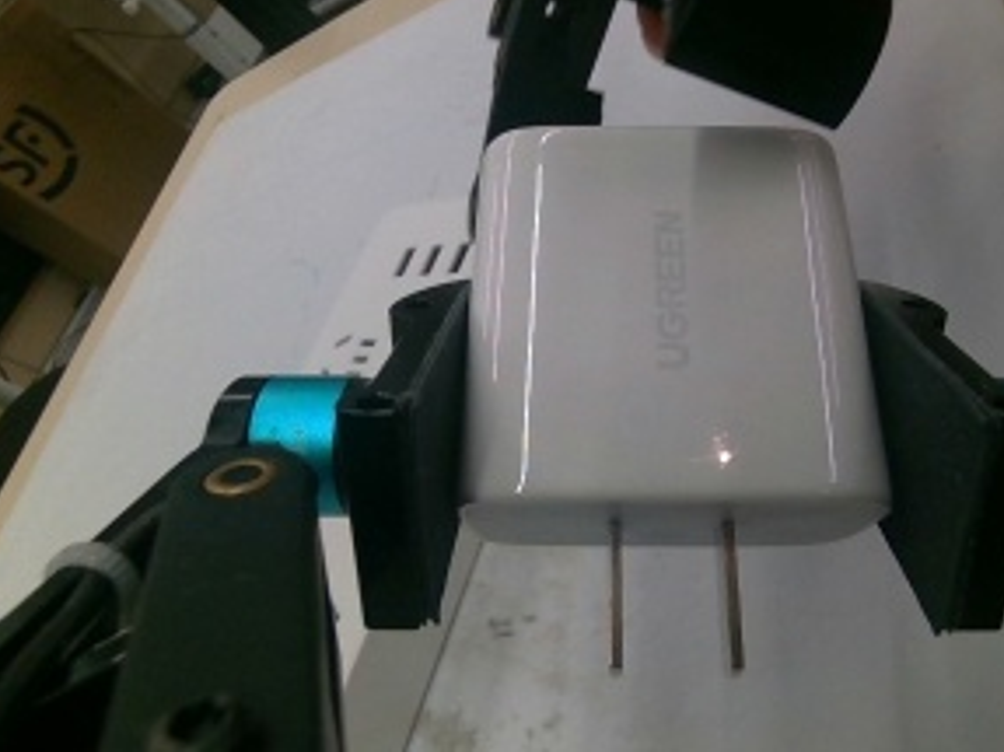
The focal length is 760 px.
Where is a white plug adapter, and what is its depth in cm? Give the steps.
Location: (669, 393)
Endpoints: (470, 337), (862, 337)
Size in pixels = 862 - 470 = 392 px
Physical size: about 4.5 cm
Distance from the camera = focal length * physical size / size in pixels = 760 * 4.5 / 392 = 8.7 cm
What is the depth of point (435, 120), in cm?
39.1
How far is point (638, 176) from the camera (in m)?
0.10
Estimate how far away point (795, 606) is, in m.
0.17
